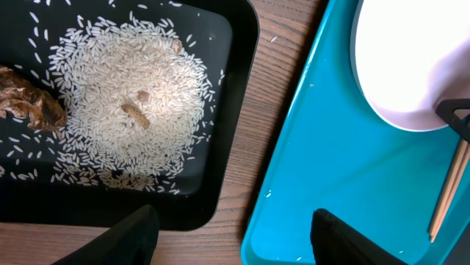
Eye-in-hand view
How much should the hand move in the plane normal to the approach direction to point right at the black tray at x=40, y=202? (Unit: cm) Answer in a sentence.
It's 16.0 cm left and 6.4 cm down in the gripper's frame.
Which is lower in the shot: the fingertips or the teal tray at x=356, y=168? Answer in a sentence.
In the shot, the fingertips appear lower than the teal tray at x=356, y=168.
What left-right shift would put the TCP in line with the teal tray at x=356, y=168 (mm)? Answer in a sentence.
To line the gripper up with the teal tray at x=356, y=168, it needs to move 137 mm right.
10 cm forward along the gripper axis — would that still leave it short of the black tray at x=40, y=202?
No
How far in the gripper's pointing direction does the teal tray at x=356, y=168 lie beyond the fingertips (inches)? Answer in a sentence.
The approach-axis offset between the TCP and the teal tray at x=356, y=168 is 6.1 in.
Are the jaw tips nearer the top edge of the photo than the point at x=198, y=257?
Yes.
